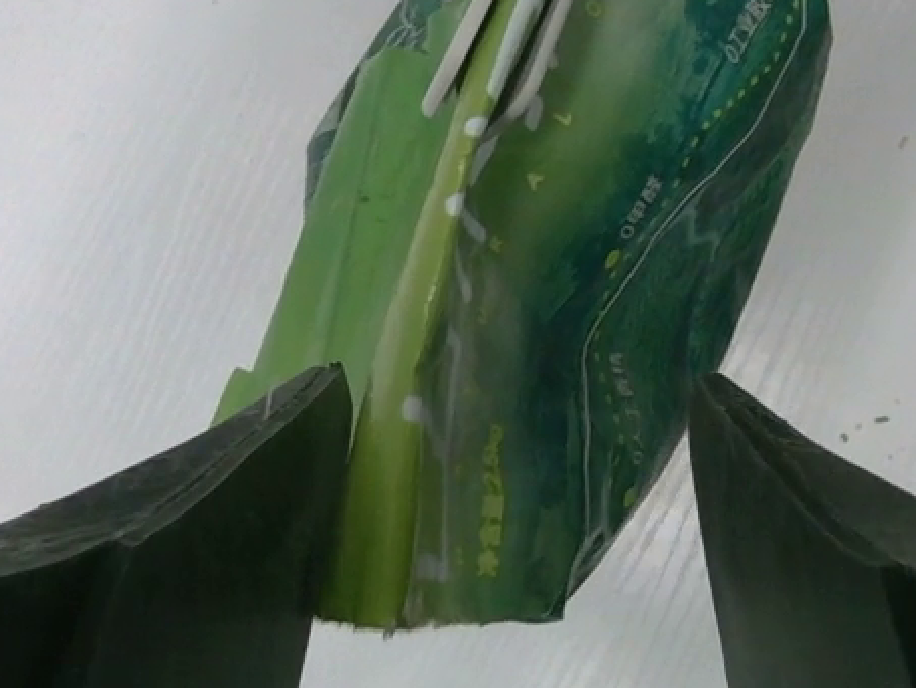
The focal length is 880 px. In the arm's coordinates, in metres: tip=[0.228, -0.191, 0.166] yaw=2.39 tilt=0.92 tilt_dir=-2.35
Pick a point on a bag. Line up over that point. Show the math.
Bag: at (563, 130)
Where the gripper would land: (521, 377)
Offset right in the picture: about 0.009 m
Offset up in the picture: about 0.045 m
Picture right, in the arm's axes = (cos(yaw), sin(yaw)) = (cos(2.39), sin(2.39)) = (-0.731, 0.683)
Picture up, in the arm's axes = (-sin(yaw), cos(yaw)) = (-0.683, -0.731)
Move = offset right * picture right + offset up * picture up = 0.009 * (-0.731, 0.683) + 0.045 * (-0.683, -0.731) = (-0.037, -0.027) m
New position = tip + move = (0.228, -0.191) + (-0.037, -0.027) = (0.191, -0.218) m
Length of the move = sqrt((-0.037)^2 + (-0.027)^2) = 0.046 m
Lined up before the move (within 0.02 m)? 0.046 >= 0.02, so no
